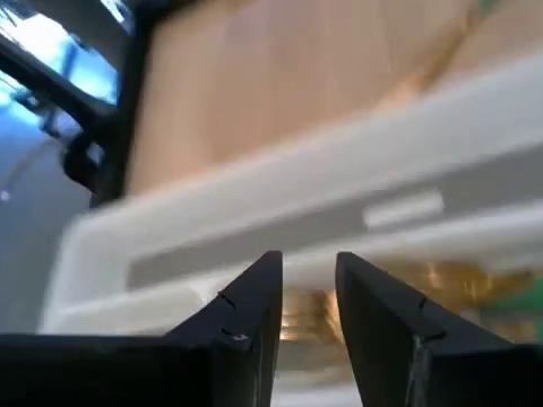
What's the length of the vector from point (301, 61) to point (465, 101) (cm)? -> 15.1 cm
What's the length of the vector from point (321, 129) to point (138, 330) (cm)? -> 18.7 cm
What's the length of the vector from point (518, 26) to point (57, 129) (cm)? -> 301.0 cm
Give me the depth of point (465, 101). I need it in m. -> 0.172 m
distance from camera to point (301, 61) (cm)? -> 29.1 cm
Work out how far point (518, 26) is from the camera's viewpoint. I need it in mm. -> 217 mm
